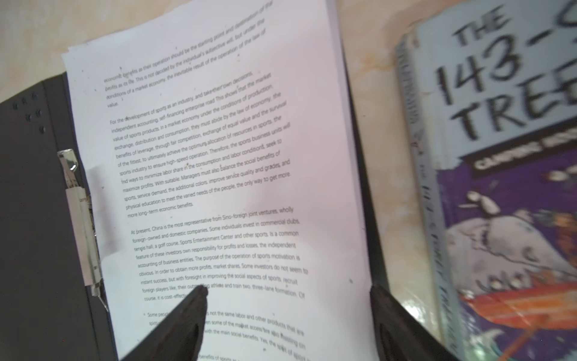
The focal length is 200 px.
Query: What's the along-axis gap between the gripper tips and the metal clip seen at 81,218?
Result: approx. 6.3 cm
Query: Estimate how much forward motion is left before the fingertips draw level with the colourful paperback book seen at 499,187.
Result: approx. 1.7 cm
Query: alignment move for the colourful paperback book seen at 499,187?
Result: 9.7 cm to the right, 4.4 cm up
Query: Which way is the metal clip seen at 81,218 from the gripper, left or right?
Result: left
